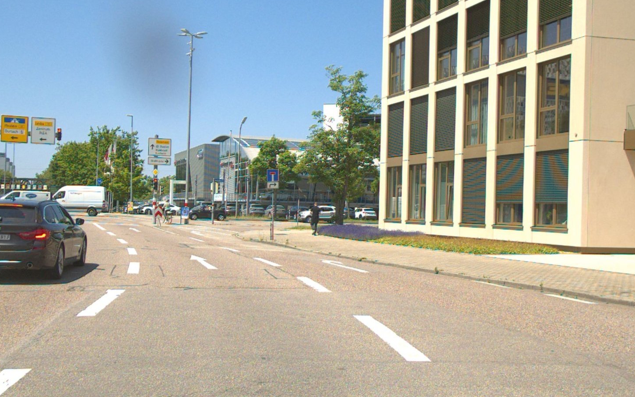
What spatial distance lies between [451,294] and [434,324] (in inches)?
148

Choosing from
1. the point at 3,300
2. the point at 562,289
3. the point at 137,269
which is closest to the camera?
the point at 3,300

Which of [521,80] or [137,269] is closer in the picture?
[137,269]

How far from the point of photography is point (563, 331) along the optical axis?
8.96m

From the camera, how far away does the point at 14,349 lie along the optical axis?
6.92 m

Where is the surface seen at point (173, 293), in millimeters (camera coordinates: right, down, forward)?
(-2291, 1445, 11192)

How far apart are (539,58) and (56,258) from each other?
22820mm

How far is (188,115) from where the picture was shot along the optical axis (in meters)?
54.6

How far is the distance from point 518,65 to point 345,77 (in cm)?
2452

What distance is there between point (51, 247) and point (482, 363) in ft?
28.1

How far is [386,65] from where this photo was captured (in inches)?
1680

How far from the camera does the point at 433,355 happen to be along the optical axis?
23.3 ft

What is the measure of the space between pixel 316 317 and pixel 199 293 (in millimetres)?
2776

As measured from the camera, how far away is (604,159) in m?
27.5

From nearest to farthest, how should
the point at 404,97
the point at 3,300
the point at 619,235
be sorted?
the point at 3,300, the point at 619,235, the point at 404,97

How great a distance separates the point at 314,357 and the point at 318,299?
170 inches

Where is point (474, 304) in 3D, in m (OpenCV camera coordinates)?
(2.54, 1.63, 11.55)

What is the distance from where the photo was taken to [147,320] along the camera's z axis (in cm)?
860

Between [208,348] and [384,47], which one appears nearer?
[208,348]

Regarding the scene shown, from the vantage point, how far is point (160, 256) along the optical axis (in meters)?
20.0

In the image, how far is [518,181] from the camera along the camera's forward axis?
3120cm

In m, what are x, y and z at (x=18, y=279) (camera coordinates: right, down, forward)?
(-5.49, 1.43, 12.74)

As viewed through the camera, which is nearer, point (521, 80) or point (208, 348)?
point (208, 348)
